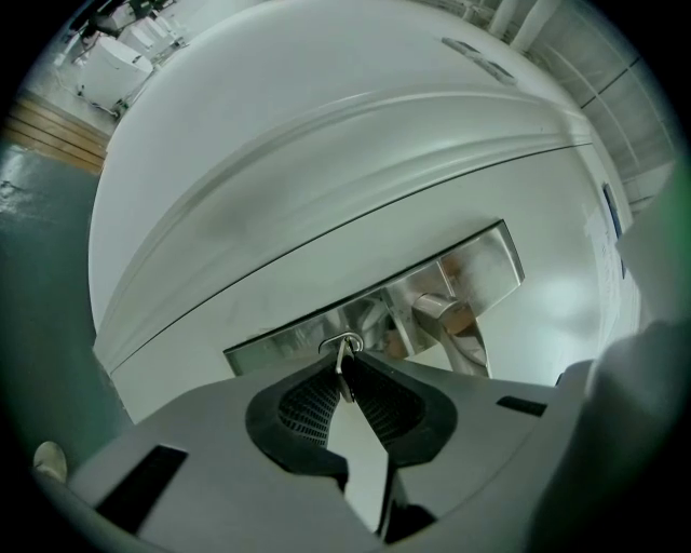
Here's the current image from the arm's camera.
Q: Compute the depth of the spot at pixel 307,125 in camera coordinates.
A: Looks like 0.115 metres.
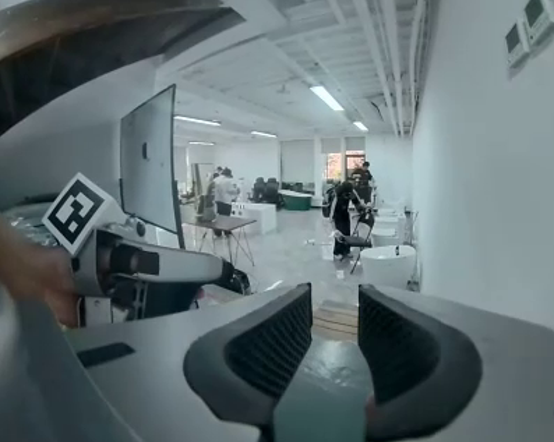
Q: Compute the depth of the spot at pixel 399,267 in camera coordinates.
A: Looks like 2.137 metres.
